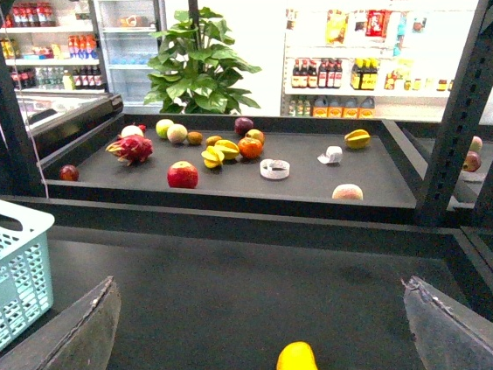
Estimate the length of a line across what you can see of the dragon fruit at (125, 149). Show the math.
Real size ≈ 15.2 cm
Endpoints: (109, 151), (152, 148)
Size in pixels = √((152 − 109)² + (151 − 148)²) = 43 px
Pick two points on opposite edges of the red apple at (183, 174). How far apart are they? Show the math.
Real size ≈ 9.4 cm
Endpoints: (167, 173), (197, 175)
Size in pixels = √((197 − 167)² + (175 − 173)²) = 30 px
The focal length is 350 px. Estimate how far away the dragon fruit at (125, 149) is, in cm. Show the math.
Distance = focal length × real size ÷ size in pixels = 350 × 15.2 ÷ 43 = 123.7 cm
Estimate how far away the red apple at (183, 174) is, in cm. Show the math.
Distance = focal length × real size ÷ size in pixels = 350 × 9.4 ÷ 30 = 109.7 cm
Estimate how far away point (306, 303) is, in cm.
67.6
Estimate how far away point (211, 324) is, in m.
0.64
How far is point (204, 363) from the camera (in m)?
0.57
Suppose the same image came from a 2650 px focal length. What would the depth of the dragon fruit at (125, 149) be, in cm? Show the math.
Distance = focal length × real size ÷ size in pixels = 2650 × 15.2 ÷ 43 = 936.7 cm
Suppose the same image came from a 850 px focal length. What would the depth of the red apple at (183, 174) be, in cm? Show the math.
Distance = focal length × real size ÷ size in pixels = 850 × 9.4 ÷ 30 = 266.3 cm
